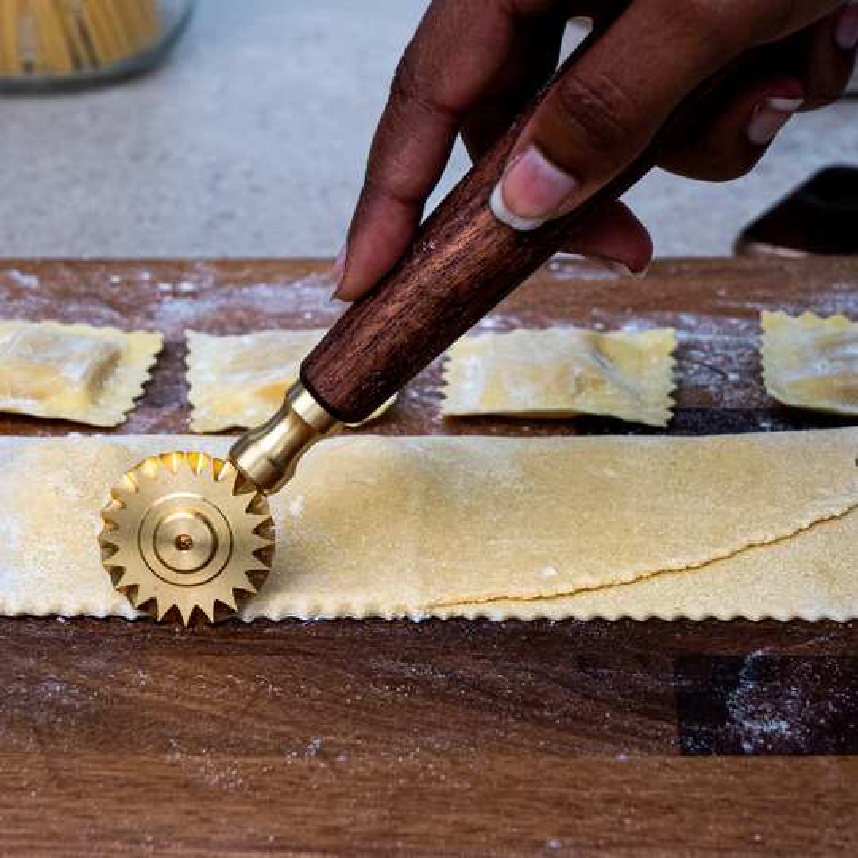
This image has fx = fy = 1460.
Tell me if the brass cutting wheel seen at [186, 537] would slide into a 19 mm opening without touching the sides.
Answer:
No.
Give the depth of the brass cutting wheel seen at [186, 537] relative to the camera. In millimeters, please. No need to be exact. Tell me briefly.
Answer:
Somewhere near 316 mm.
how wide the dark wood handle seen at [469, 264] is (millimeters)? No need to be exact. Tell me briefly.
Answer:
The dark wood handle seen at [469, 264]: about 23 mm.
What's the span of the pastry wheel cutter seen at [347, 378] along its longest direction (millimeters)? No need to be exact. Tell me briefly.
Answer:
Roughly 181 mm.
Depth estimate for the dark wood handle seen at [469, 264], please. In millimeters, please. No need to be exact. Tell me briefly.
Answer:
I'd say 304 mm.
Report the longest visible dimension of the dark wood handle seen at [469, 264]. In millimeters, please. No need to be exact. Tell me briefly.
Answer:
120 mm end to end.
How far away from the viewer does the pastry wheel cutter seen at [347, 378] sit (millimeters)? No need to be exact. Tell me briefly.
Answer:
Its depth is about 311 mm.
